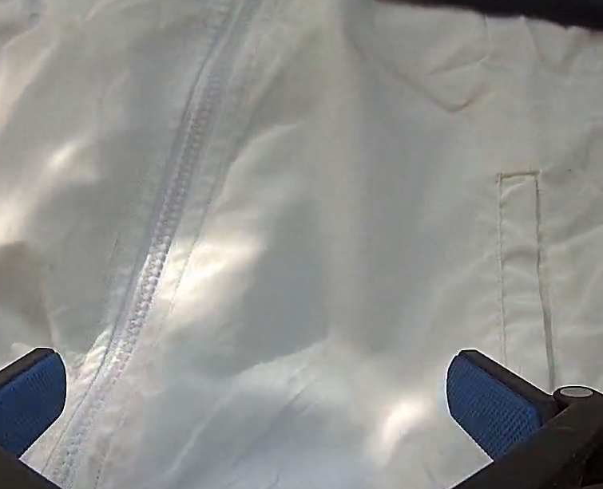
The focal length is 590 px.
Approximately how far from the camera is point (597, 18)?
26.9 centimetres

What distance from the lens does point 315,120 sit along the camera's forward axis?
24.0cm

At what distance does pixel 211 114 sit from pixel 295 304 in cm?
8.6

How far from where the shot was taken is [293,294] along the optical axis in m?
0.21

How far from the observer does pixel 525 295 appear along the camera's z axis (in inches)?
8.21

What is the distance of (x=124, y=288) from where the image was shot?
0.20 m

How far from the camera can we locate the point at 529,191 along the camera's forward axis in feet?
0.76

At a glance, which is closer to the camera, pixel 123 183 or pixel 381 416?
pixel 381 416

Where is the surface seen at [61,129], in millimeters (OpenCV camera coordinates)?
(-95, -45, 221)

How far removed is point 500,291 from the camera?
0.21 meters

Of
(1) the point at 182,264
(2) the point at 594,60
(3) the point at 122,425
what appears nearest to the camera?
(3) the point at 122,425

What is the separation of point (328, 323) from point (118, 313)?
7.3 centimetres

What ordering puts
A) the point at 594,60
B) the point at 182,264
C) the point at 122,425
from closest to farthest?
the point at 122,425 → the point at 182,264 → the point at 594,60

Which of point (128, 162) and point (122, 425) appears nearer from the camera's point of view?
point (122, 425)

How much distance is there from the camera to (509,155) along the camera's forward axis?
238 millimetres

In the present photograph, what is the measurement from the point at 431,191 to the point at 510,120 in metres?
0.05

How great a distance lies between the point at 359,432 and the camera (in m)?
0.18

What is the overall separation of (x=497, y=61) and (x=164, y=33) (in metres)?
0.15

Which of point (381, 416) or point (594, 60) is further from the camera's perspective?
point (594, 60)

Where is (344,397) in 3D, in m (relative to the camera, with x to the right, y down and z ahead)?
(0.014, 0.049, 0.188)

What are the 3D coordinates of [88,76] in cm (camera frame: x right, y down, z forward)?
(-8.8, -7.0, 23.2)

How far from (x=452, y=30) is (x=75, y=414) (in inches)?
9.20
